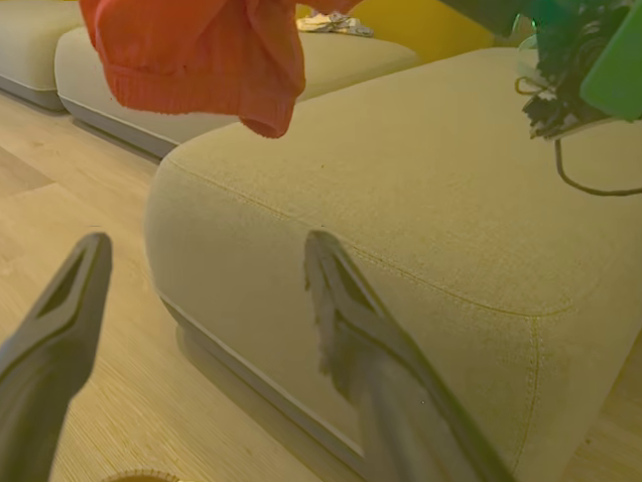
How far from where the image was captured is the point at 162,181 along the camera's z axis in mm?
652

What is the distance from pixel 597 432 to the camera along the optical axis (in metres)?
0.773

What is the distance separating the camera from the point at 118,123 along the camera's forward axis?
1446 millimetres

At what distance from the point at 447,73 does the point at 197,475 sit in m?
0.780

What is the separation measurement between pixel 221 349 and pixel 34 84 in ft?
5.142

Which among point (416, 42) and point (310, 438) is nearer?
point (310, 438)

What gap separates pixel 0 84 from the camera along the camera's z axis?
1906 mm

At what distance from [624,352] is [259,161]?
420 mm

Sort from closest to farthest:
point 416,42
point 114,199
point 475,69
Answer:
point 475,69
point 114,199
point 416,42

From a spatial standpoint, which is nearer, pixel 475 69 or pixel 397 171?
pixel 397 171

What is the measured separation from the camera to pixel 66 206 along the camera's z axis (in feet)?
3.822

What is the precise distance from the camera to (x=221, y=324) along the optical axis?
0.642 m

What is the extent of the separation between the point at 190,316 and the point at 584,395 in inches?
18.00

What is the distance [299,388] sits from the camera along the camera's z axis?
0.581 meters

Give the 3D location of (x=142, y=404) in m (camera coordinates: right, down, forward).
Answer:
(-0.258, 0.239, 0.706)

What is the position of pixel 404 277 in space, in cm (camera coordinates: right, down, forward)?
(7.0, 3.1, 46.4)

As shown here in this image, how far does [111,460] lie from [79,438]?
2.36 inches

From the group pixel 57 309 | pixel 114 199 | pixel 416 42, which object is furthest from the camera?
pixel 416 42

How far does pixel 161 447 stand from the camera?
0.655 metres

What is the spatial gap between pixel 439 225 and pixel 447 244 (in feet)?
0.083

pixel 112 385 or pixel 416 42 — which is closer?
pixel 112 385

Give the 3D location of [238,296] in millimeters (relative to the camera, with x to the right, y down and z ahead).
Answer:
(-100, 67, 595)

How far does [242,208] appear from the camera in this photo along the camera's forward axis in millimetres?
560
